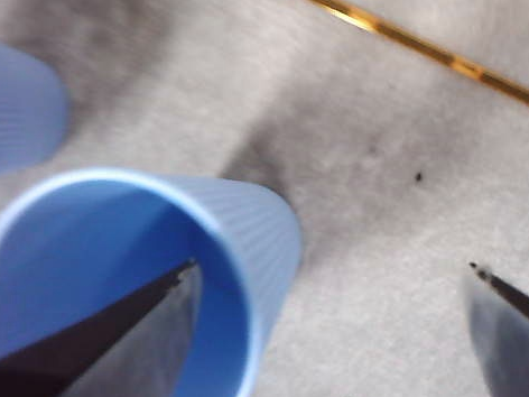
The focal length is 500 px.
Which way is the pale blue ribbed plastic cup seen at <20, 100> from the fingertips, left or right, and how far, in meters? Reply in plain English. -> The side-to-side move that centers the gripper on the pale blue ribbed plastic cup seen at <20, 100> is 0.134m left.
Would a 0.059m advance of the TCP along its approach vector fall short of the pale blue ribbed plastic cup seen at <20, 100>? Return a boolean. -> True
In the wrist camera's image, what's the vertical gap between the pale blue ribbed plastic cup seen at <20, 100> and the gripper's pointing direction, in meters? Reply in plain English. -> To line the gripper up with the pale blue ribbed plastic cup seen at <20, 100> in its own frame, it must move 0.025m up.
